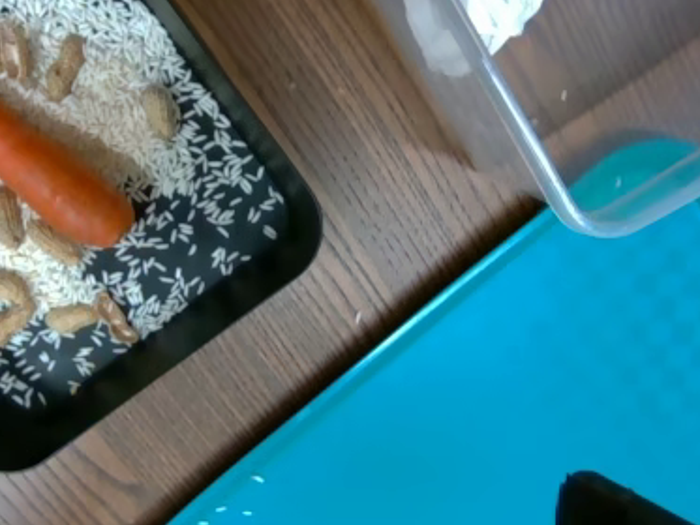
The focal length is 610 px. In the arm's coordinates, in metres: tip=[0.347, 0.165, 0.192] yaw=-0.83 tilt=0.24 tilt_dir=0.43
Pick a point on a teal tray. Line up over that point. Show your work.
Teal tray: pixel (639, 359)
Going straight down, the gripper lands at: (235, 256)
Error right in the image ~ 0.206 m
Error up in the image ~ -0.053 m
Image right, in the arm's axes = (cos(yaw), sin(yaw)) = (cos(-0.83), sin(-0.83)) = (0.675, -0.738)
Image up, in the arm's axes = (-sin(yaw), cos(yaw)) = (0.738, 0.675)
Move = error right * image right + error up * image up = 0.206 * (0.675, -0.738) + (-0.053) * (0.738, 0.675) = (0.100, -0.188) m
New position = tip + move = (0.347, 0.165) + (0.100, -0.188) = (0.447, -0.023) m
Length of the move = sqrt(0.100**2 + (-0.188)**2) = 0.213 m
Lined up before moving (within 0.02 m)? 0.213 >= 0.02, so no
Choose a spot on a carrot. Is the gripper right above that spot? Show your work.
Carrot: pixel (44, 171)
Going straight down, the gripper lands at: (235, 256)
Error right in the image ~ -0.078 m
Error up in the image ~ 0.040 m
Image right, in the arm's axes = (cos(yaw), sin(yaw)) = (cos(-0.83), sin(-0.83)) = (0.675, -0.738)
Image up, in the arm's axes = (-sin(yaw), cos(yaw)) = (0.738, 0.675)
Move = error right * image right + error up * image up = -0.078 * (0.675, -0.738) + 0.040 * (0.738, 0.675) = (-0.023, 0.085) m
New position = tip + move = (0.347, 0.165) + (-0.023, 0.085) = (0.324, 0.250) m
Length of the move = sqrt((-0.023)**2 + 0.085**2) = 0.088 m
Lined up (within 0.02 m)? 0.088 >= 0.02, so no
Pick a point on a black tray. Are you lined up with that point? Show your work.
Black tray: pixel (6, 435)
Going straight down, the gripper lands at: (235, 256)
Error right in the image ~ -0.107 m
Error up in the image ~ -0.082 m
Image right, in the arm's axes = (cos(yaw), sin(yaw)) = (cos(-0.83), sin(-0.83)) = (0.675, -0.738)
Image up, in the arm's axes = (-sin(yaw), cos(yaw)) = (0.738, 0.675)
Move = error right * image right + error up * image up = -0.107 * (0.675, -0.738) + (-0.082) * (0.738, 0.675) = (-0.133, 0.024) m
New position = tip + move = (0.347, 0.165) + (-0.133, 0.024) = (0.214, 0.189) m
Length of the move = sqrt((-0.133)**2 + 0.024**2) = 0.135 m
Lined up (within 0.02 m)? 0.135 >= 0.02, so no
